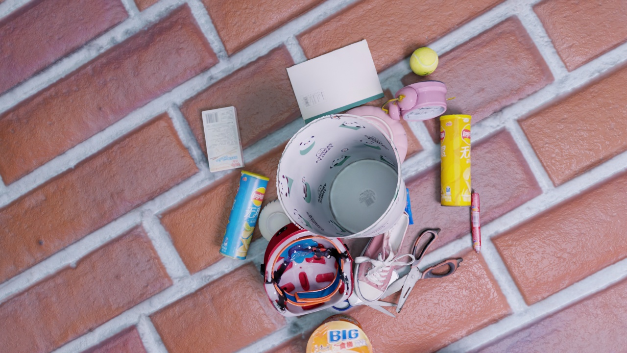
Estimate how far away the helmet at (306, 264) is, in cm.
103.5
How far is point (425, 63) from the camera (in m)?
1.03
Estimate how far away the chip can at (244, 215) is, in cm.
110.5
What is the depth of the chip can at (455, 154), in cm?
105.5
